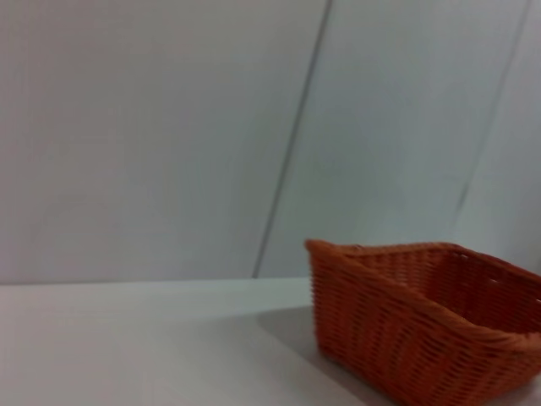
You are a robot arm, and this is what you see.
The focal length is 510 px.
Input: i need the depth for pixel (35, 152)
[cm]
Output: That's 44.0 centimetres.
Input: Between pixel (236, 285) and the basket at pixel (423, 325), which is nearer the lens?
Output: the basket at pixel (423, 325)
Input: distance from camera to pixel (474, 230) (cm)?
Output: Maybe 88.8 centimetres.
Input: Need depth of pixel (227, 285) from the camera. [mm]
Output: That's 630 millimetres.
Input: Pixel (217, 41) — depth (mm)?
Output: That's 492 millimetres.
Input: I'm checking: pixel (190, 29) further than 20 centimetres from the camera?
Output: yes
